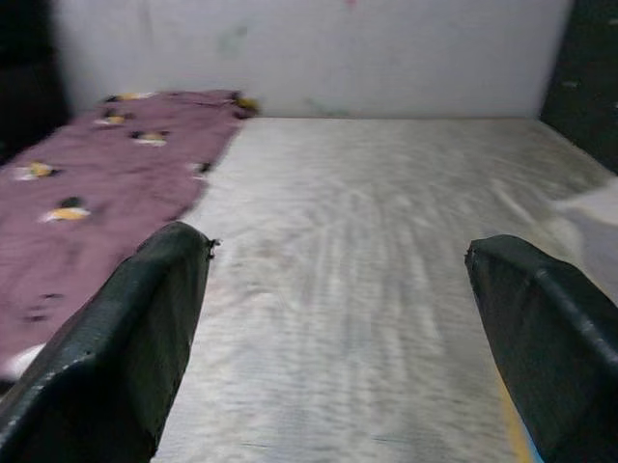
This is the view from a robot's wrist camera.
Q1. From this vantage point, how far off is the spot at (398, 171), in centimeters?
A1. 112.2cm.

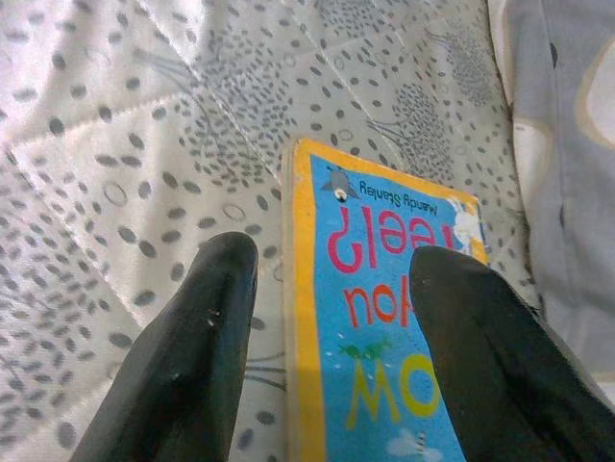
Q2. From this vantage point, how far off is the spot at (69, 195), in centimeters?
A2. 16.8cm.

